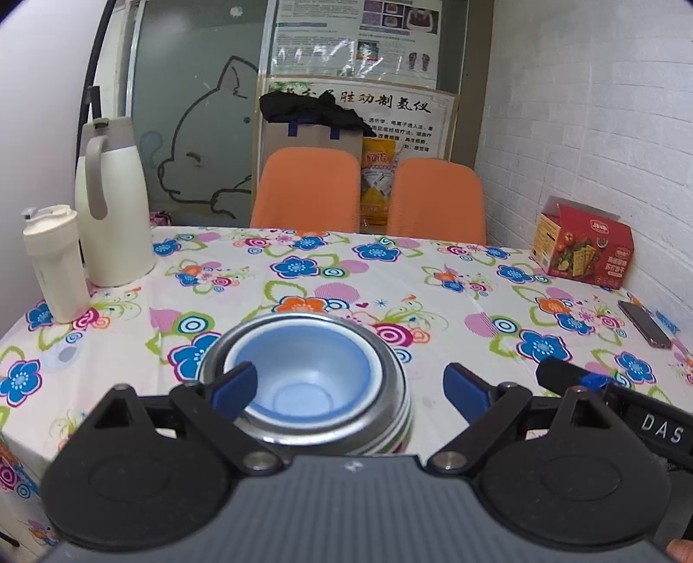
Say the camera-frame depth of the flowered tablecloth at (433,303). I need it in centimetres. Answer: 46.0 centimetres
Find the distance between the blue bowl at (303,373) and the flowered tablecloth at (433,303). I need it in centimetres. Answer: 25.1 centimetres
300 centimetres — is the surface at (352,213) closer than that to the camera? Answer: Yes
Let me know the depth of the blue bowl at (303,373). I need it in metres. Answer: 0.271 metres
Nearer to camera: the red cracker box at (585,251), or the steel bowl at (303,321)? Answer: The steel bowl
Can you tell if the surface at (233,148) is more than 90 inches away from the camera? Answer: No
